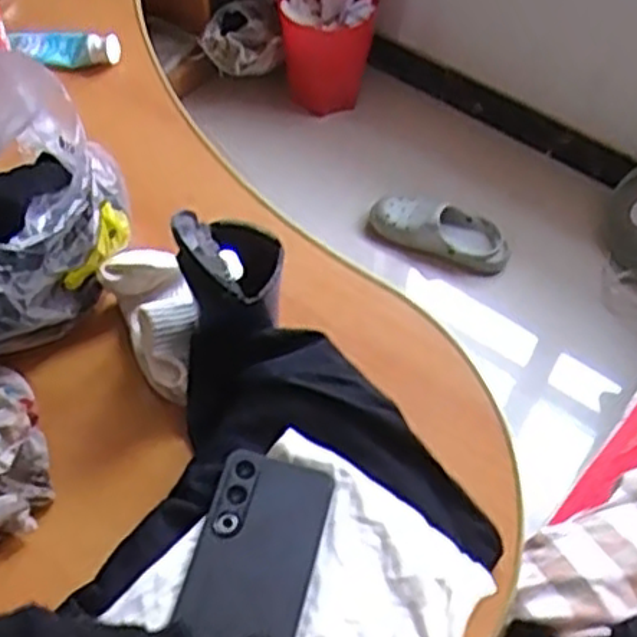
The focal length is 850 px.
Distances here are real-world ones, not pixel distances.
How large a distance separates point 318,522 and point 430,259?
1.177 m

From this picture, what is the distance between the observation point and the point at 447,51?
1.792m

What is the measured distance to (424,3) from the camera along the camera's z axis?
5.732 feet

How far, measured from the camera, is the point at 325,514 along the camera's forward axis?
590mm

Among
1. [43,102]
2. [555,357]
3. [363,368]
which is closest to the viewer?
[43,102]

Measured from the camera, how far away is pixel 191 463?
63.4cm

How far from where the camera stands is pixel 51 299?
2.134 feet

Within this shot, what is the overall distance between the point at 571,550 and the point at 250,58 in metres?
1.328

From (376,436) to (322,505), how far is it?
7.5cm

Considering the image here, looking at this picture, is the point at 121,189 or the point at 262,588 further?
the point at 121,189

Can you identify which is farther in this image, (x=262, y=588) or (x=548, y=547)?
(x=548, y=547)

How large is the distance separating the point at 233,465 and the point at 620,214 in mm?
1308

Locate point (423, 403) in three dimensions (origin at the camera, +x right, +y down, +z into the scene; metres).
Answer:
(0.084, 0.068, 0.676)

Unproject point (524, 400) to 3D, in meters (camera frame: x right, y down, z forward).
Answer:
(0.702, 0.280, 2.892)

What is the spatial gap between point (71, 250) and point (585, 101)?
4.629 ft

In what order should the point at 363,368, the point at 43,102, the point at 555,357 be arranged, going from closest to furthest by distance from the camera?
1. the point at 43,102
2. the point at 363,368
3. the point at 555,357

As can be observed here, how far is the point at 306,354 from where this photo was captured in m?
0.681

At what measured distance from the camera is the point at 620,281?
1.689 metres

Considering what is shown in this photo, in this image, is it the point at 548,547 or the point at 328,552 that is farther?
the point at 548,547

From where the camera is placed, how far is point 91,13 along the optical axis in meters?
1.113

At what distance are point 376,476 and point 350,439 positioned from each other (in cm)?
3.4

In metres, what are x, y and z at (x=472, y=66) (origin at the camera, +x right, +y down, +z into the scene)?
(0.323, -0.528, 1.776)

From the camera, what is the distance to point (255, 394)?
0.652 metres
